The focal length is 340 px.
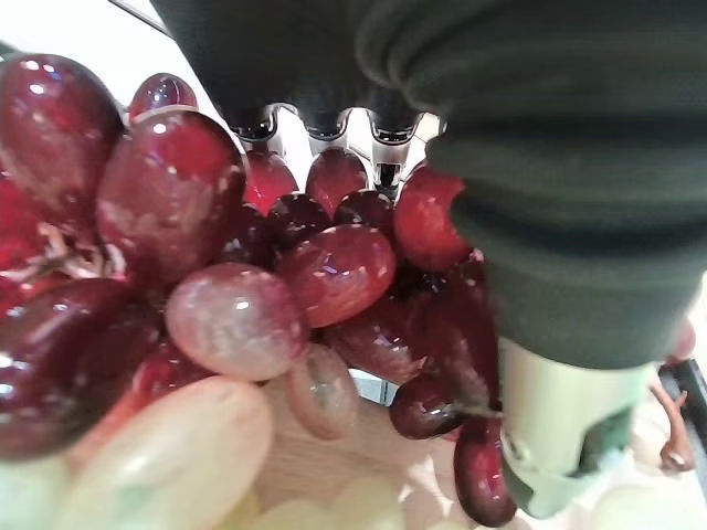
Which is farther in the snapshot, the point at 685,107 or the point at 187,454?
the point at 187,454

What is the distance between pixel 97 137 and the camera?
72mm

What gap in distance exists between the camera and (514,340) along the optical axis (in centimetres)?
6.5

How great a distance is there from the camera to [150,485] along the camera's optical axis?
6.4 centimetres

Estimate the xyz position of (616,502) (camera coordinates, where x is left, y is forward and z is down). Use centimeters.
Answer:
(-8.7, 11.6, 7.3)

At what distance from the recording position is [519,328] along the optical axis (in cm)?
6.2

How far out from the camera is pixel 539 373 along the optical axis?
0.209ft

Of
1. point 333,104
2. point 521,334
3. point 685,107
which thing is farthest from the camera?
point 333,104

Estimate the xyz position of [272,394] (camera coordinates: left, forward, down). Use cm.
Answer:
(2.7, 10.6, 3.3)

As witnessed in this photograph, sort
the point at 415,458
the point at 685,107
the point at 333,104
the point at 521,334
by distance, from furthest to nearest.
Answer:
the point at 415,458
the point at 333,104
the point at 521,334
the point at 685,107

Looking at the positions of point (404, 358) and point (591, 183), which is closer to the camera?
point (591, 183)

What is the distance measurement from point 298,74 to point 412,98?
29mm

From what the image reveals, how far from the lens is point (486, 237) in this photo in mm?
58

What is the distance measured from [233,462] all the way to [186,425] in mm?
14

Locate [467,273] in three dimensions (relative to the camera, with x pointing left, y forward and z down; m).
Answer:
(-0.027, 0.087, -0.003)

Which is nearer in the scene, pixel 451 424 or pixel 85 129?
pixel 85 129

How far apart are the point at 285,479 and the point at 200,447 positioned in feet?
0.113

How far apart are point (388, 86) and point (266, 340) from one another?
0.201ft

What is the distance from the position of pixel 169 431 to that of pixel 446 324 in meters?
0.064

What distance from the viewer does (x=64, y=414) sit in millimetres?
68

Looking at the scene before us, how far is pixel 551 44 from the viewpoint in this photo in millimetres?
38

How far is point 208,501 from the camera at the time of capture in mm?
71

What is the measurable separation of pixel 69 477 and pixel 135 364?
0.024 metres
